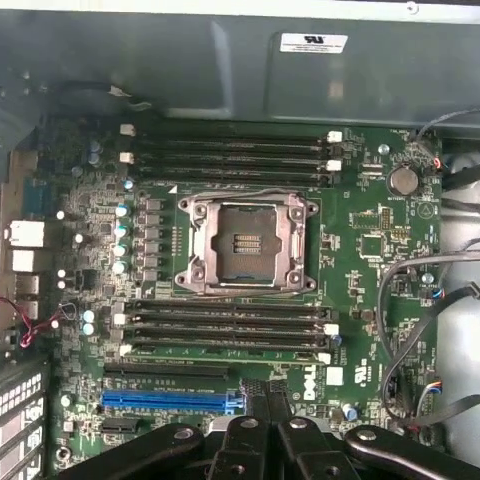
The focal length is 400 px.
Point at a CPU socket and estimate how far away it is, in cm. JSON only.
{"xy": [245, 235], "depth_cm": 29.0}
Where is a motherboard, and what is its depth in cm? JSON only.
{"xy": [223, 249], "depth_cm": 28.9}
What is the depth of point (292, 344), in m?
0.288
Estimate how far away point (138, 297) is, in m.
0.293
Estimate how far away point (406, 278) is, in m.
0.289
